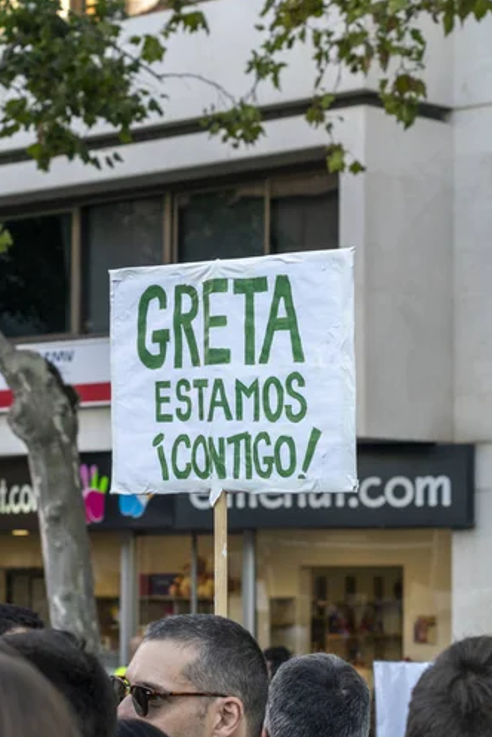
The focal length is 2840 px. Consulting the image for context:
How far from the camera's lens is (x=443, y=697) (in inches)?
177

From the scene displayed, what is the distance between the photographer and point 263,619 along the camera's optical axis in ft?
83.3

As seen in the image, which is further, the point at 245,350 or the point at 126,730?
the point at 245,350

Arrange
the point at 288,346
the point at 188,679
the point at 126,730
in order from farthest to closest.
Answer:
the point at 288,346, the point at 188,679, the point at 126,730

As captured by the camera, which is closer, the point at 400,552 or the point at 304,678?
the point at 304,678

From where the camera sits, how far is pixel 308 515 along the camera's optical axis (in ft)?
80.3

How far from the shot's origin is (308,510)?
80.3 feet

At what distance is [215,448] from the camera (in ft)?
33.7

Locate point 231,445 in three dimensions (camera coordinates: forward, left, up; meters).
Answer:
(10.25, 0.05, -0.28)

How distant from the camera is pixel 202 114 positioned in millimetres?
25139

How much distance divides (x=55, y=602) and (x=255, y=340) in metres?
10.2

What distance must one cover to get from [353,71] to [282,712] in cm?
1277

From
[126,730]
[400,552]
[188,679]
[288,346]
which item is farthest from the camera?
[400,552]

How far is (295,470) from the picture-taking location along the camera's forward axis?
33.0ft

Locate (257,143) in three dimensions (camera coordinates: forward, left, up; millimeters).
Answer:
(24362, -95, 1931)

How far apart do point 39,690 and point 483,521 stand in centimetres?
1980

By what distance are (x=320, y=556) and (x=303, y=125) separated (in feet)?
12.6

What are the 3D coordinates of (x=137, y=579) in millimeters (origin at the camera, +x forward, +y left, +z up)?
(27018, 1037, -2003)

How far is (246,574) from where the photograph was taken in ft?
83.5

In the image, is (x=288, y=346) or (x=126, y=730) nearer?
(x=126, y=730)

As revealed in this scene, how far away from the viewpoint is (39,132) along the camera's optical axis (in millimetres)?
21878

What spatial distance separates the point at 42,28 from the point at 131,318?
35.0ft

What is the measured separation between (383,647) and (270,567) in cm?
174
